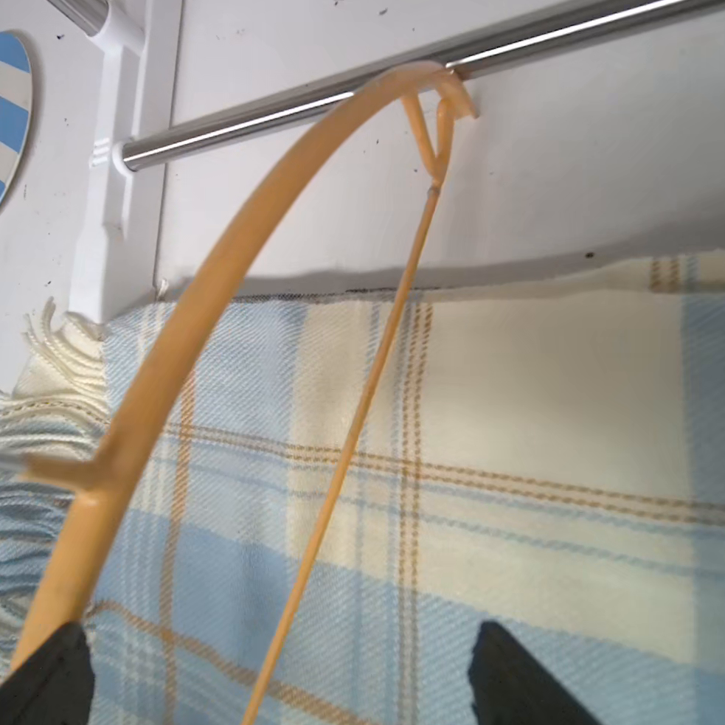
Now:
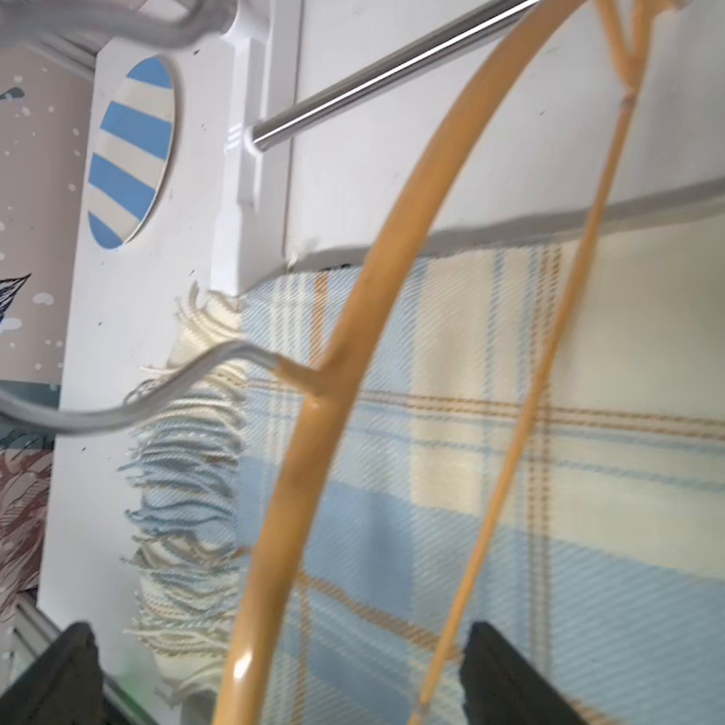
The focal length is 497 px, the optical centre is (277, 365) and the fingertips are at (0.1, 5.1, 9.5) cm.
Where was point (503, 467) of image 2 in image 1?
[376, 520]
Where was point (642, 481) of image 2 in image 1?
[499, 539]
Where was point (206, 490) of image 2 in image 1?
[58, 539]
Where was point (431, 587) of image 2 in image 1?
[304, 643]
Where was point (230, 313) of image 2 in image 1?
[91, 341]
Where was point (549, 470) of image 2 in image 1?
[419, 525]
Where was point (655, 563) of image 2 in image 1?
[509, 615]
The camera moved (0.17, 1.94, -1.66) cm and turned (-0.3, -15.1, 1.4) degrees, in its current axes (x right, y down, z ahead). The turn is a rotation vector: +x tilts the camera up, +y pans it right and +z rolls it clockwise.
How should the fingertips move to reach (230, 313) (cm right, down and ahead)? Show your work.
Match in image 1: (91, 341)
Lens distortion: small, but non-square pixels can throw off triangulation
Estimated depth ≈ 33.9 cm
Right of the camera ≈ -3.2 cm
Down from the camera ≈ -3.3 cm
From the fingertips = (right, down, depth) - fingertips = (-3.2, -3.3, 33.9) - (0.1, 5.1, 9.5) = (-3.3, -8.4, 24.4) cm
Would the fingertips close on that exact spot? no
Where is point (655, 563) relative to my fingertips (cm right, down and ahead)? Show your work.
Match in image 1: (509, 615)
Lens distortion: small
Without the rotation = (509, 615) rotated by (0.3, 15.1, -1.4) degrees = (703, 649)
Parallax in y = 649 - 563 = 86 px
Pixels from centre = 649 - 365 = 284 px
Depth = (focal length * move down - pixels from centre * move ahead) / parallax = (497 * 1.94 - 284 * (-1.66)) / 86 = (964.18 - (-471.44)) / 86 = 1435.62 / 86 = 16.7 cm
Right of the camera ≈ 12.7 cm
Down from the camera ≈ 6.2 cm
From the fingertips = (right, down, depth) - fingertips = (12.7, 6.2, 16.7) - (0.1, 5.1, 9.5) = (12.6, 1.1, 7.2) cm
Would the fingertips close on that exact spot? no
